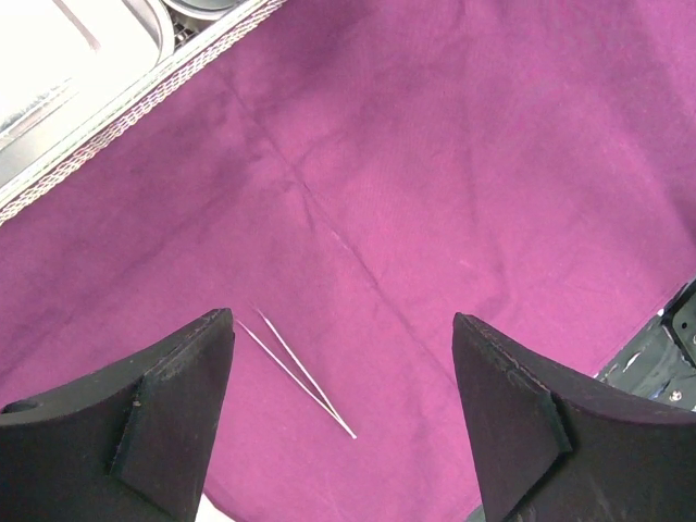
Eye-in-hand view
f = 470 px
Question: Check whether the distance from the camera to the spot at pixel (424, 129) exceeds 20 centimetres. (yes/no)
Answer: Yes

Question: If you measured straight from the spot at pixel (235, 168) to the spot at pixel (121, 390) with a ruler, what would you get? Measure in centimeters. Roughly is fine. Digits only.
Answer: 22

Question: the depth at the spot at pixel (121, 390)? Measure in centimeters. Roughly is fine. Digits only.
Answer: 8

Question: Give me the direct distance from the spot at pixel (232, 170) to the spot at pixel (221, 230). Measure in centimeters. Roughly is fine. Digits only.
Answer: 4

Question: Camera distance of the spot at pixel (221, 230)? Measure in centimeters. Roughly is fine. Digits only.
Answer: 29

Question: Are the camera and the spot at pixel (63, 297) separated by more than 10 centimetres? (yes/no)
Answer: Yes

Question: From the spot at pixel (532, 116), how far is the spot at pixel (424, 129)? Measure in centimeters. Roughly is fine. Digits only.
Answer: 9

Question: Work out whether the spot at pixel (532, 116) or the spot at pixel (232, 170) is the more distant one.
Answer: spot at pixel (532, 116)

